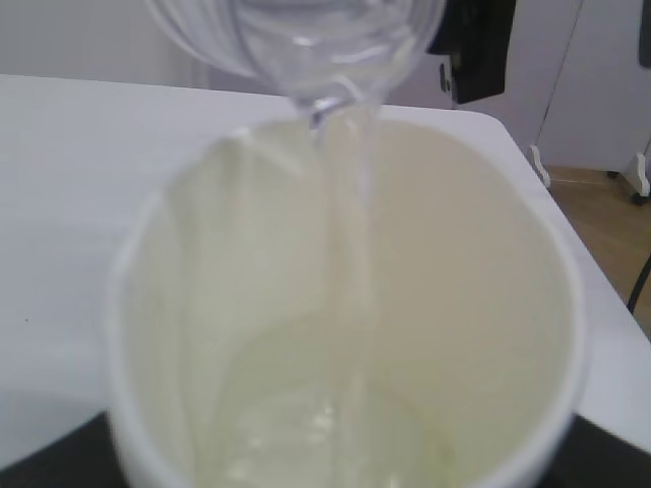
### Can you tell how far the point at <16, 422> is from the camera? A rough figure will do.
7 inches

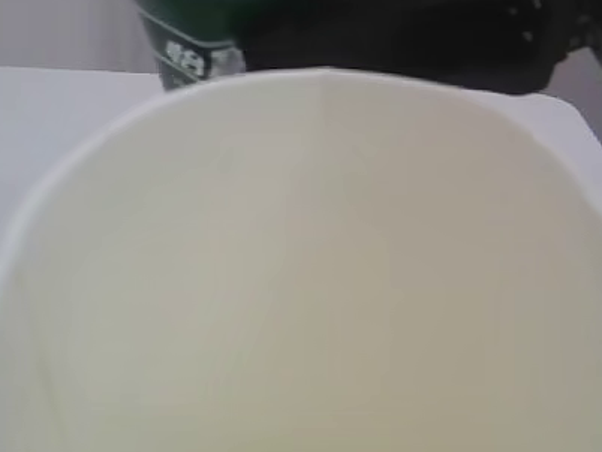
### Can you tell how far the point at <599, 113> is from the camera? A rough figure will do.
66 inches

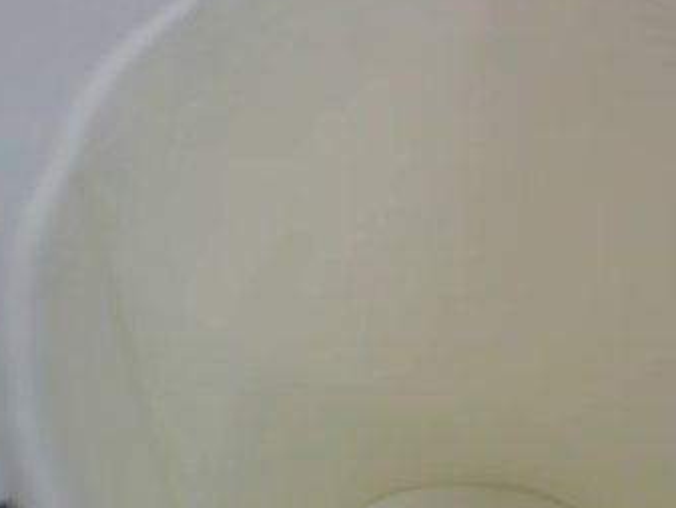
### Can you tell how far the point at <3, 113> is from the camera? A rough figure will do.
14 inches

